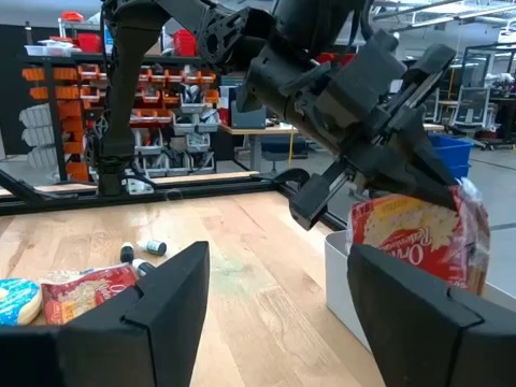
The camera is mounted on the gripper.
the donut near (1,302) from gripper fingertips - 36 cm
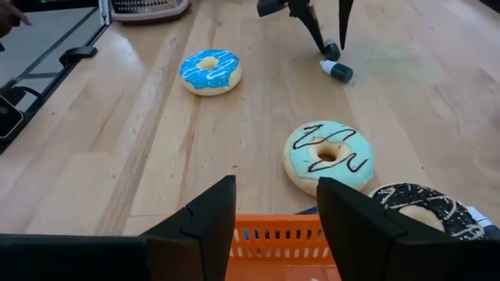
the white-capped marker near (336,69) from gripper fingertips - 27 cm
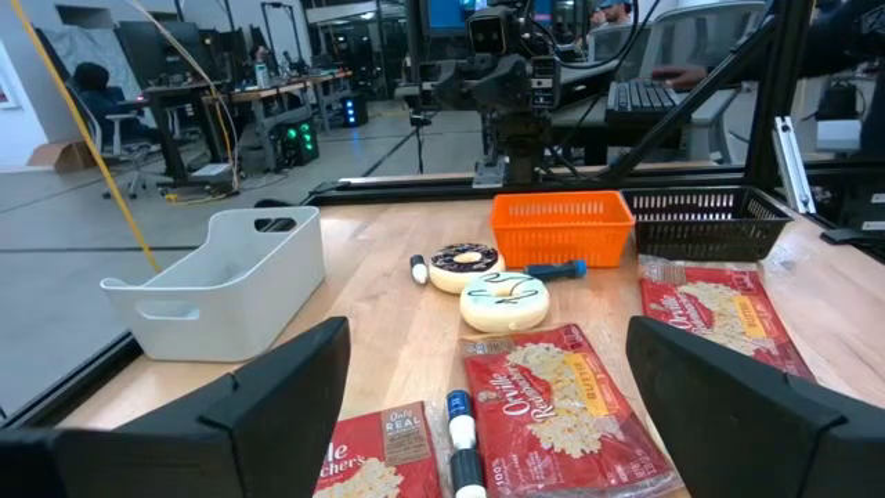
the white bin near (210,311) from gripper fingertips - 34 cm
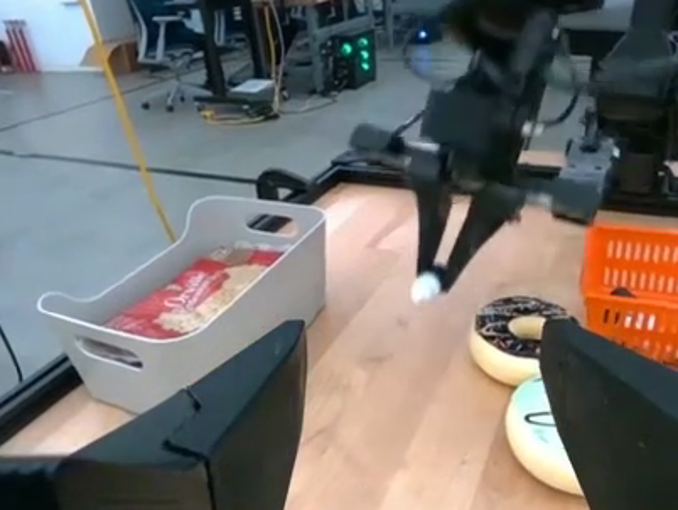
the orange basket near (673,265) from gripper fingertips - 40 cm
